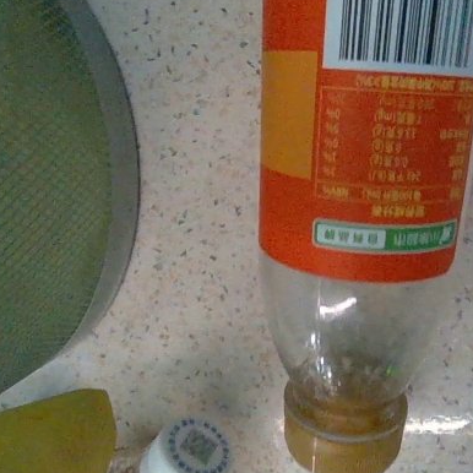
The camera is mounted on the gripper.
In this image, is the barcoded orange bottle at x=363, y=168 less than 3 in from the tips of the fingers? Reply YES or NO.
YES

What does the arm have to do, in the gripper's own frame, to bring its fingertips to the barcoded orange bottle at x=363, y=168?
right by 0.4 in, up by 1.5 in and forward by 1.3 in

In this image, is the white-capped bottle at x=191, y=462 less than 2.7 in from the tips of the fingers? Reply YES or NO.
NO

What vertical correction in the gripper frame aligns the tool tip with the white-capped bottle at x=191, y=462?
down by 2.9 in

